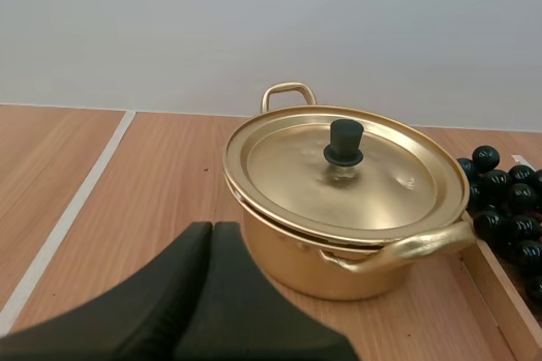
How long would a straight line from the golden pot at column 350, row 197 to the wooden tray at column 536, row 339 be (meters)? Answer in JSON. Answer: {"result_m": 0.130}
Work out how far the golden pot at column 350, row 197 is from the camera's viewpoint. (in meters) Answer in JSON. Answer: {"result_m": 0.253}
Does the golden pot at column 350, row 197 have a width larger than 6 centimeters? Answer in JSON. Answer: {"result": true}
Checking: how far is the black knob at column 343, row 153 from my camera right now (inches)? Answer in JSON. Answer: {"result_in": 10.9}
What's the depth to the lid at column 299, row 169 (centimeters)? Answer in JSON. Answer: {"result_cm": 27.6}
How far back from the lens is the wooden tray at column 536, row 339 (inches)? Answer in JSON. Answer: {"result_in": 8.9}
